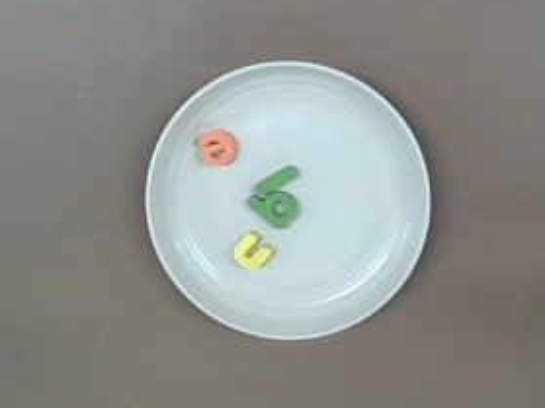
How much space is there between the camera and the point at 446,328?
560 millimetres

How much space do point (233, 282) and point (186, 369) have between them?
0.083 meters

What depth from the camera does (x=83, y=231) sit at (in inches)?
22.65

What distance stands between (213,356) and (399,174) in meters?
0.199

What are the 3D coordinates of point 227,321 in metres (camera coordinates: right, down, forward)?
(-0.031, 0.085, 0.554)

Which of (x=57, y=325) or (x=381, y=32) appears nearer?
(x=381, y=32)

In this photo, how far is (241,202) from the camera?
55.4cm

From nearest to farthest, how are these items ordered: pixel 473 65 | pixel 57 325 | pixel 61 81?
1. pixel 473 65
2. pixel 61 81
3. pixel 57 325

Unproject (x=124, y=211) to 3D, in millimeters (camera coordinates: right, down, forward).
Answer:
(-107, 6, 569)

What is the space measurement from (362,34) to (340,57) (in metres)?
0.022

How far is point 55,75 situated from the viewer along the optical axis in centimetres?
55.3

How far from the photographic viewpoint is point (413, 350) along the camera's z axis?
1.858 feet

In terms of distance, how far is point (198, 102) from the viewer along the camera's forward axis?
0.522 meters

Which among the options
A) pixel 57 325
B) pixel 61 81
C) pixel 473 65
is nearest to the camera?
pixel 473 65

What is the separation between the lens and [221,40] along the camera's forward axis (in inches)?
21.06

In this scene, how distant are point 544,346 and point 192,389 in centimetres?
27.0

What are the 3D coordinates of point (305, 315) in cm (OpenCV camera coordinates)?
(2.5, 8.2, 55.8)

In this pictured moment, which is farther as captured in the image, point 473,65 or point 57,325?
point 57,325

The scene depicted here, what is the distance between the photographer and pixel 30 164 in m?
0.568

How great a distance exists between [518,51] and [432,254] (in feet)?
0.519

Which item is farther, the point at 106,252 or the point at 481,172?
the point at 106,252

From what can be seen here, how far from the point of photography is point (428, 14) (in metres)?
0.516

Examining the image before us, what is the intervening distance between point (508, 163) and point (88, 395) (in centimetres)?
36.5
